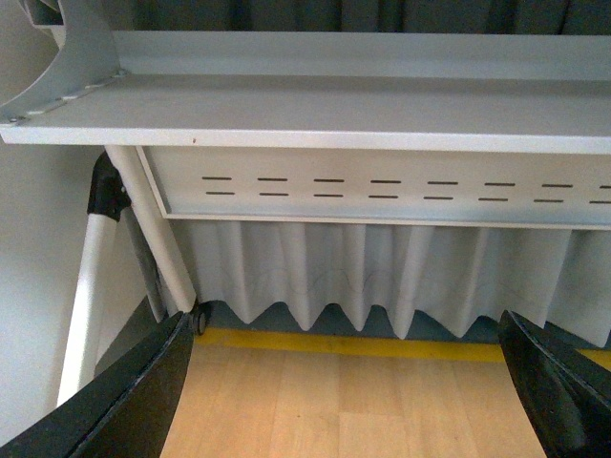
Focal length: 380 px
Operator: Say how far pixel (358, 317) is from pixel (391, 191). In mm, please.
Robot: Around 318 mm
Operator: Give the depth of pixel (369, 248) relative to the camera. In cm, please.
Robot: Around 75.9 cm
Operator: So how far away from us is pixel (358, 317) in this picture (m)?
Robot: Around 0.802 m
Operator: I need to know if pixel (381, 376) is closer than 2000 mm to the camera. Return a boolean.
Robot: True
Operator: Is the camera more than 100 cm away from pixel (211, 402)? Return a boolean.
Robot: False
